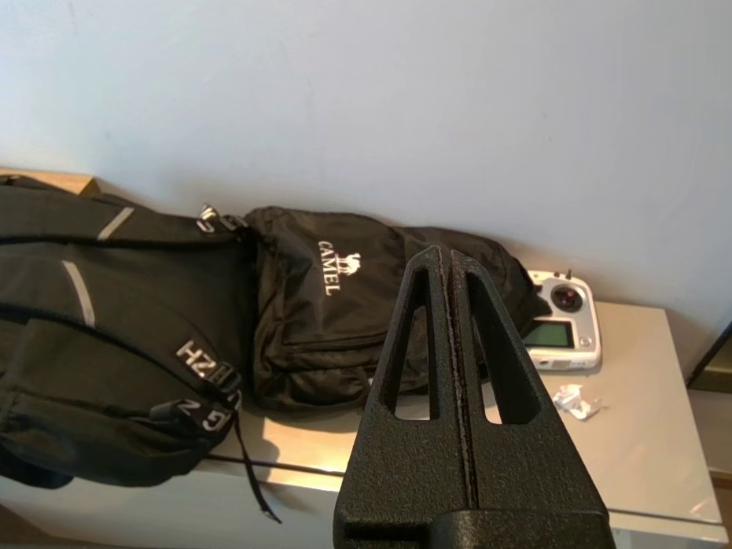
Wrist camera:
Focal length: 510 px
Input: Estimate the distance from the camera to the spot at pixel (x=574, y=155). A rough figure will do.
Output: 625 millimetres
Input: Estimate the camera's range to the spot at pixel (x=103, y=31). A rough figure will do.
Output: 619 millimetres
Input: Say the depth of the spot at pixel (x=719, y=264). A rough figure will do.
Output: 706 millimetres
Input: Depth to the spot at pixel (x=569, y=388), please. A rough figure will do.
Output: 663 millimetres
